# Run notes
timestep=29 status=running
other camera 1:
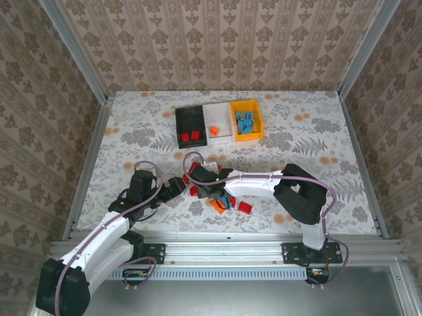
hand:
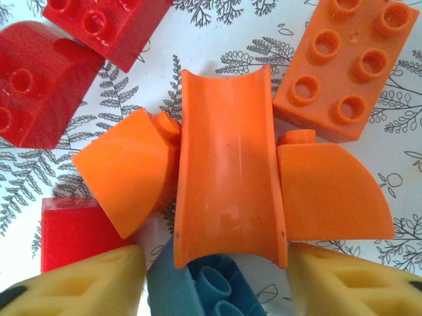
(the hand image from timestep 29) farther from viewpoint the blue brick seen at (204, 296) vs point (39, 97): point (39, 97)
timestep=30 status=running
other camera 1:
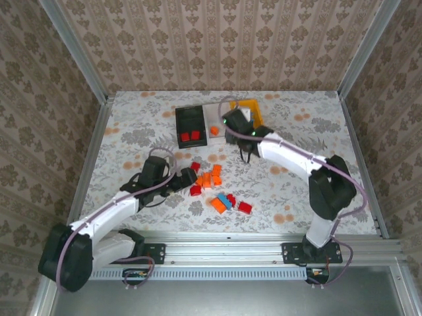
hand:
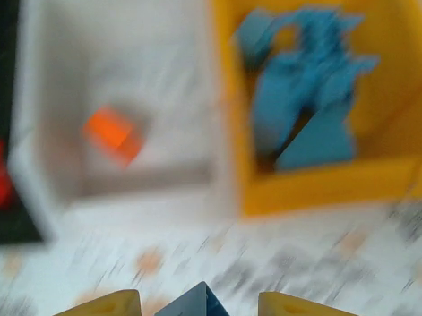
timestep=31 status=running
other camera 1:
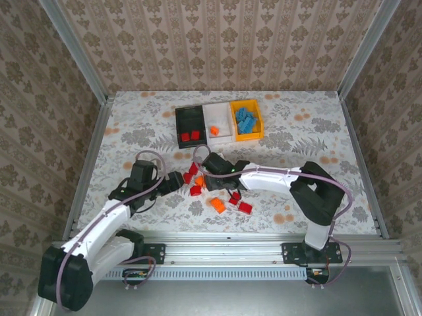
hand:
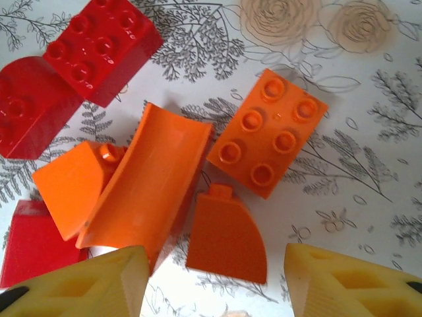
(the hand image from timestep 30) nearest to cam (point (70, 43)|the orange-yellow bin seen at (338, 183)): orange-yellow bin seen at (338, 183)
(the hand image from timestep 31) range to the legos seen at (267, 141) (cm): 10.9
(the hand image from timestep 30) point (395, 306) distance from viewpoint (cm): 22.0
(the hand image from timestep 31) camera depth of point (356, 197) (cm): 12.3
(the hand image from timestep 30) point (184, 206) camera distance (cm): 20.9
